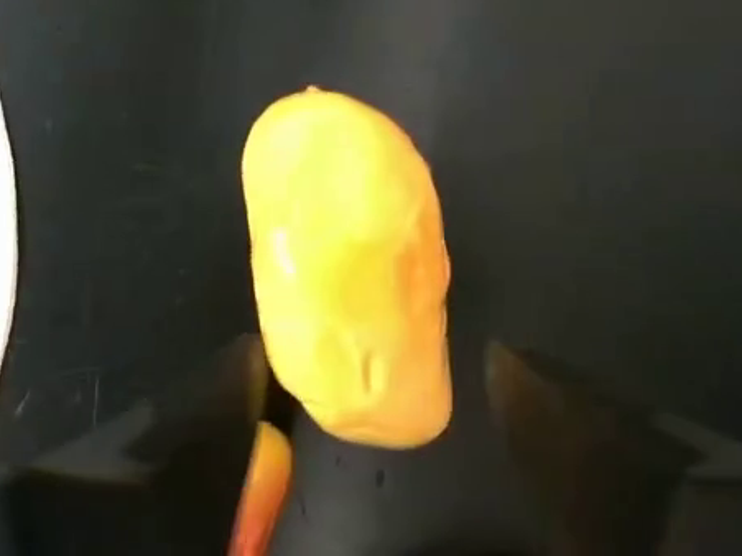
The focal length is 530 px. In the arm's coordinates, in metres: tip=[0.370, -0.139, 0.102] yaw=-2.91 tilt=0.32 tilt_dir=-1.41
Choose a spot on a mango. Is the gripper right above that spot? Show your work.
Mango: at (347, 270)
Where the gripper would land: (364, 329)
Gap right in the image ≈ -0.004 m
Gap up in the image ≈ 0.016 m
Image right, in the arm's axes = (cos(yaw), sin(yaw)) = (cos(-2.91), sin(-2.91)) = (-0.973, -0.230)
Image up, in the arm's axes = (-sin(yaw), cos(yaw)) = (0.230, -0.973)
Move = gap right × image right + gap up × image up = -0.004 × (-0.973, -0.230) + 0.016 × (0.230, -0.973) = (0.008, -0.015) m
Target = tip + move = (0.370, -0.139) + (0.008, -0.015) = (0.378, -0.154) m
Distance to move = √(0.008² + (-0.015)²) = 0.017 m
Lined up (within 0.02 m)? 0.017 < 0.02, so yes
